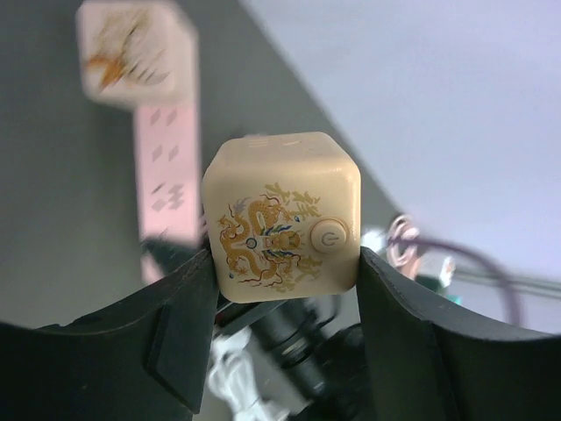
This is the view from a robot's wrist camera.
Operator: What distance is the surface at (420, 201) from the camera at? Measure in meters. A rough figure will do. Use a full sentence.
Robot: Measured from the camera, the surface at (420, 201) is 0.69 m away.
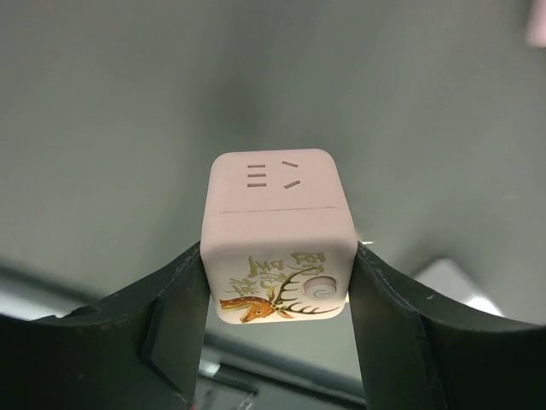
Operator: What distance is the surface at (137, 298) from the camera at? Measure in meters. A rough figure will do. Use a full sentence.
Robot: Measured from the camera, the surface at (137, 298) is 0.08 m away.
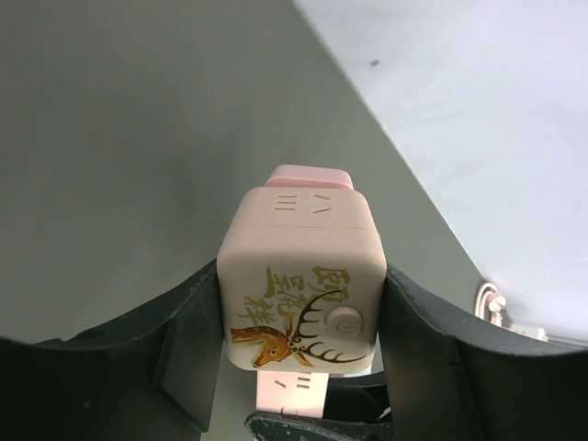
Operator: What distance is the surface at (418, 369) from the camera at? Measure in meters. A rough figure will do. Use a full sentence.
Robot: Measured from the camera, the surface at (418, 369) is 0.09 m away.
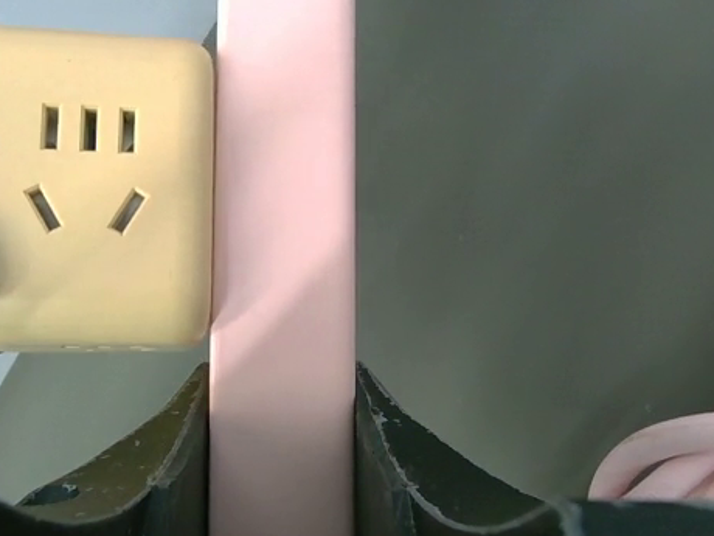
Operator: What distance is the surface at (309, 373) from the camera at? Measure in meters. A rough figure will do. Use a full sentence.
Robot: Measured from the camera, the surface at (309, 373) is 0.11 m away.
